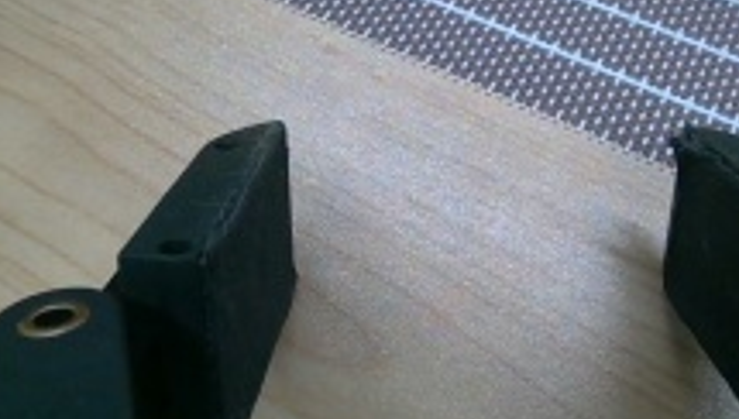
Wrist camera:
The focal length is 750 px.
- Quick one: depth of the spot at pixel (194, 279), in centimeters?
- 6.9 centimeters
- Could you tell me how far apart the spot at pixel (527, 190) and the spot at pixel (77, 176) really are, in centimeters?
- 7.0 centimeters
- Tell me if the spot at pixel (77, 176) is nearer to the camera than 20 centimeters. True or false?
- true
